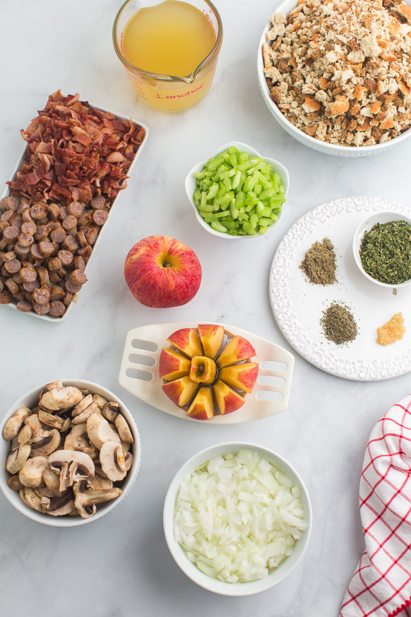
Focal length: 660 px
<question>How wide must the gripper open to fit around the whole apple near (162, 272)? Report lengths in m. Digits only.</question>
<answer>0.076</answer>
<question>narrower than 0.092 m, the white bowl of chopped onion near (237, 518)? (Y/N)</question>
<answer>N</answer>
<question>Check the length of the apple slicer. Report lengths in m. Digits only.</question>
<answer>0.184</answer>
